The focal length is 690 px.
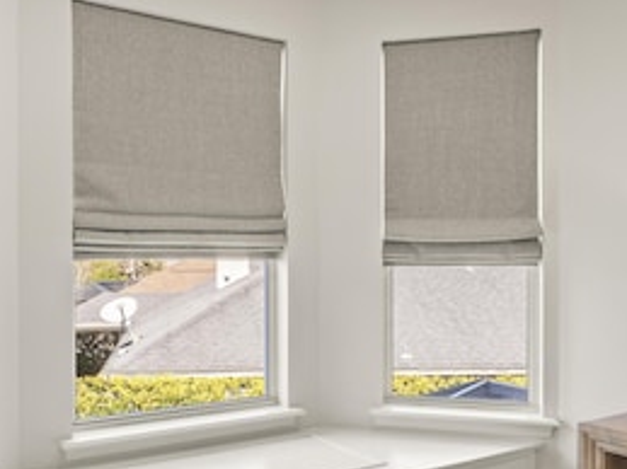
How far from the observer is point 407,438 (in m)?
3.04

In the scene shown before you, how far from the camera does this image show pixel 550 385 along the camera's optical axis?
311 centimetres

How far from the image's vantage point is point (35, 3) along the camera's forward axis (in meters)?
2.37

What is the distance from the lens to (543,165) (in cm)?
315

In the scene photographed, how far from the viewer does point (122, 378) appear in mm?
2641

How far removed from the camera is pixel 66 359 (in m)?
2.41

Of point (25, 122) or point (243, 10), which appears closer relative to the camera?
point (25, 122)

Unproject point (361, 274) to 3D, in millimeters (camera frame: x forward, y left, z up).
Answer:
(3154, -194, -179)

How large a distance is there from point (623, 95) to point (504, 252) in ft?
2.49

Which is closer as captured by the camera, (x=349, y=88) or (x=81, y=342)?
(x=81, y=342)

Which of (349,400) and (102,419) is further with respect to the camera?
(349,400)

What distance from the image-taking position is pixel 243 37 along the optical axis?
295cm

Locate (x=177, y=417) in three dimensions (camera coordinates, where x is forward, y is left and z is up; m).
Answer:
(2.78, 0.57, -0.75)

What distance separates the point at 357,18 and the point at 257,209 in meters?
0.99

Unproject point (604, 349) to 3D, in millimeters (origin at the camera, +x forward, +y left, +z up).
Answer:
(2977, -1129, -461)

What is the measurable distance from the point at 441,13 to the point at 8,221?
6.73 ft

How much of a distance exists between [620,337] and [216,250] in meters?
1.62

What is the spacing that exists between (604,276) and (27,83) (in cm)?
236

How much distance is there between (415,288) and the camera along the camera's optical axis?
3232 millimetres

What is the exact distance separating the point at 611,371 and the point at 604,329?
0.53 ft

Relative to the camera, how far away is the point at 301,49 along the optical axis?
3.13m
